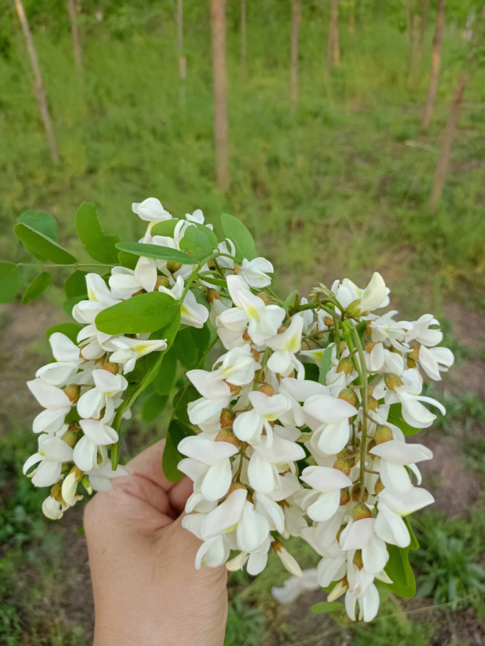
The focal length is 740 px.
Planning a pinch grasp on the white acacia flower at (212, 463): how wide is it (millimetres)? 29 mm.
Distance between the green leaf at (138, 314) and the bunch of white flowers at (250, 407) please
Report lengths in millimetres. 71 mm.
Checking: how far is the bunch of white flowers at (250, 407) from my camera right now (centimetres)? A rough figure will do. 36 cm.
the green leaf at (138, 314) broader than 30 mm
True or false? False.
